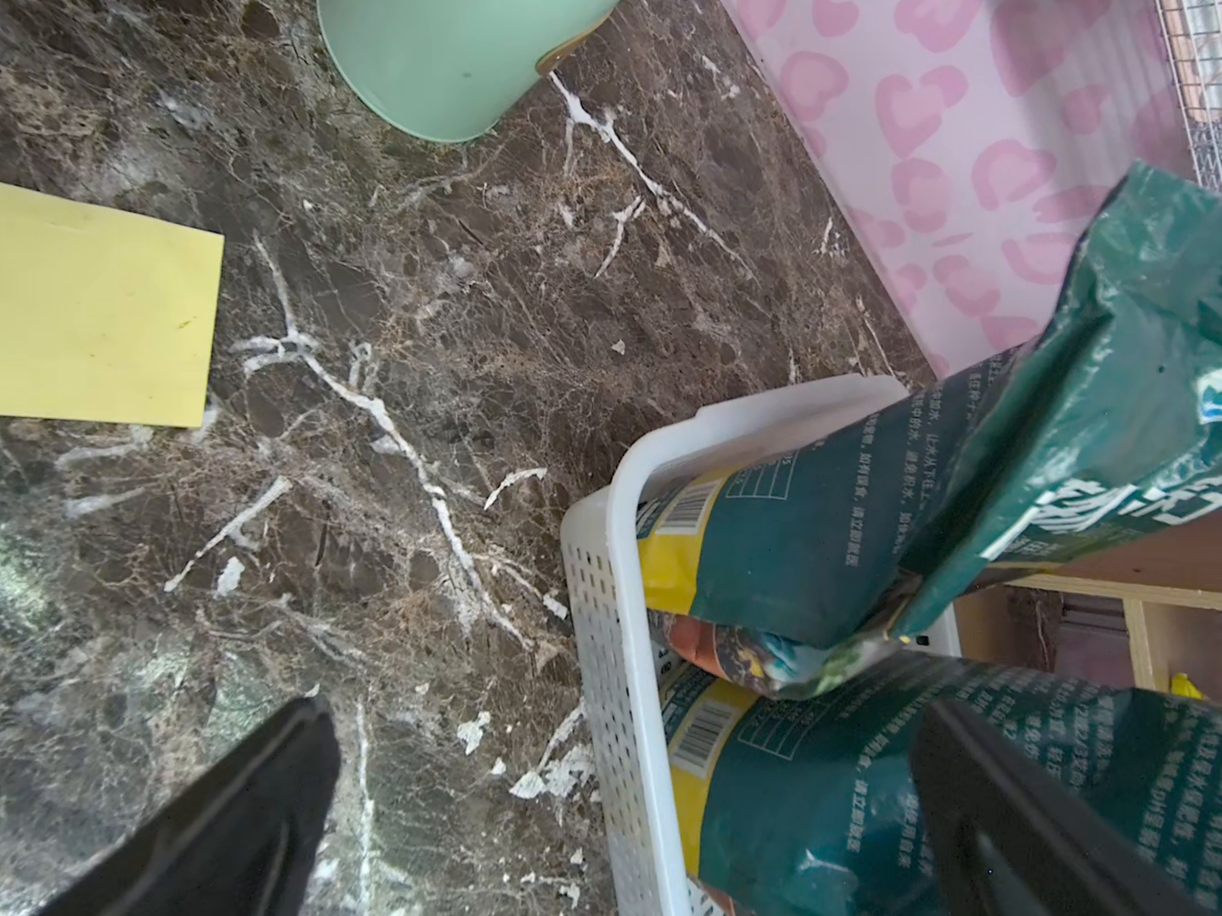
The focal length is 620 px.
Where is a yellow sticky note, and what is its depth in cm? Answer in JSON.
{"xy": [79, 289], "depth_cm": 23.3}
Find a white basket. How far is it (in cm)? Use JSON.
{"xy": [739, 431], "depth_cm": 29.4}
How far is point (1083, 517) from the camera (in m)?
0.163
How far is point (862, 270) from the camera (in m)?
0.597
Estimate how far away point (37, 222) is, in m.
0.228
